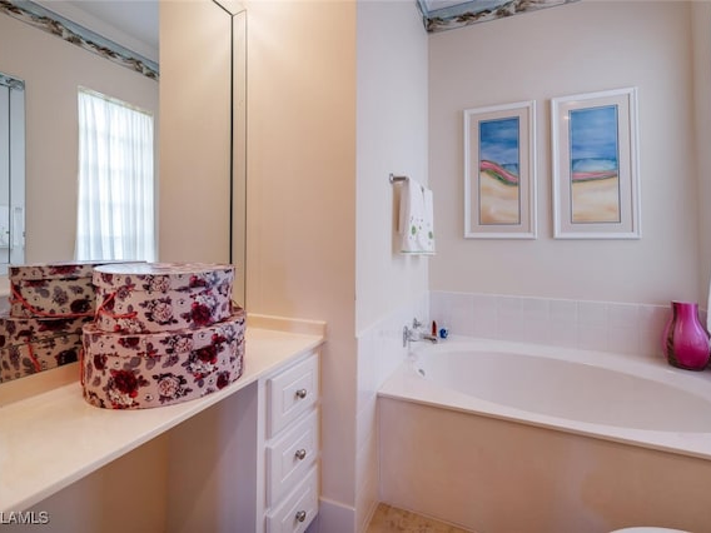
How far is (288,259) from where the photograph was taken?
1.38 metres

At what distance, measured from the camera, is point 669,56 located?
5.98ft

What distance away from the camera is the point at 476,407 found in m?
1.39

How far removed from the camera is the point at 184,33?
1.25 m

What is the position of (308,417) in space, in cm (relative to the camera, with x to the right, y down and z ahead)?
(-17, 55, 126)

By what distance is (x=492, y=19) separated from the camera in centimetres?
220

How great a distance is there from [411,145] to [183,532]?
2037 millimetres

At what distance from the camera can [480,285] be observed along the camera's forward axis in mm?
2280

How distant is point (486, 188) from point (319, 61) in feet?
4.51

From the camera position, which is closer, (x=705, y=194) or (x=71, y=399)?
(x=71, y=399)

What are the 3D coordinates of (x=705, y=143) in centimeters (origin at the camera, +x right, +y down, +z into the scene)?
(177, -62, 169)

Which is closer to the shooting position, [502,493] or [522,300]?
[502,493]

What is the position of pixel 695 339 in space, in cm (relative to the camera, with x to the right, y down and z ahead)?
(171, 37, 168)

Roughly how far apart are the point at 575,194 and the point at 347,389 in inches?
69.0

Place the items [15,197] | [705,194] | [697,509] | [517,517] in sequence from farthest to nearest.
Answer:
[705,194] > [517,517] > [697,509] > [15,197]

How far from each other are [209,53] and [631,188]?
222cm

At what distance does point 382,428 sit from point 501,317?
3.80 ft

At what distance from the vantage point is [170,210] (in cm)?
119

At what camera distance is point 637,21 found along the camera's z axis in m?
1.88

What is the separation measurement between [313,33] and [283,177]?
1.83ft

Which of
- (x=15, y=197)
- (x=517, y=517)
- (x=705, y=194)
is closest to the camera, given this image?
(x=15, y=197)

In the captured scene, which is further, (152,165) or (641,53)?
(641,53)

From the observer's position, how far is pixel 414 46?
208 cm
